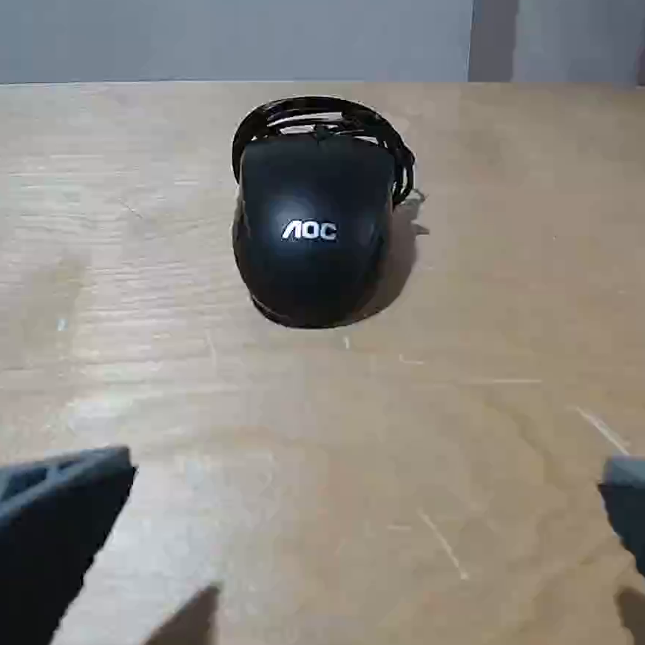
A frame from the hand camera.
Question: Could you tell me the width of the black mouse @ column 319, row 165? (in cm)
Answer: 5.3 cm

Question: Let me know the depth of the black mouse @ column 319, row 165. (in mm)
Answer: 254 mm

